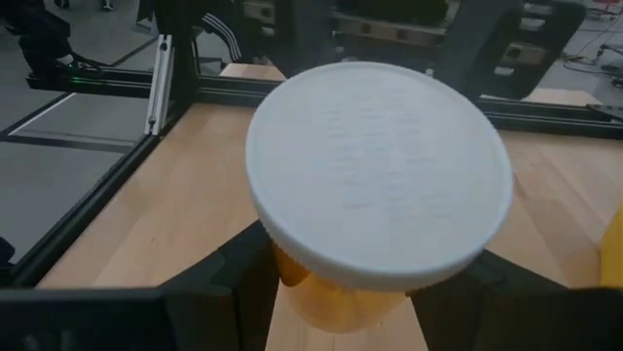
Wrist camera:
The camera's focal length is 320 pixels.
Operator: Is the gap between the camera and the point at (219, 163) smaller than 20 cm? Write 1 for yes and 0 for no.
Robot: 0
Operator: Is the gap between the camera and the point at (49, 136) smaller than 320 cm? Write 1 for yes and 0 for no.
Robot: 1
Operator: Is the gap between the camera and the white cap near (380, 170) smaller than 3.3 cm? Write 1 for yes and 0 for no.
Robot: 0
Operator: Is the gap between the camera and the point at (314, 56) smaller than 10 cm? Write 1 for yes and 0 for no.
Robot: 0
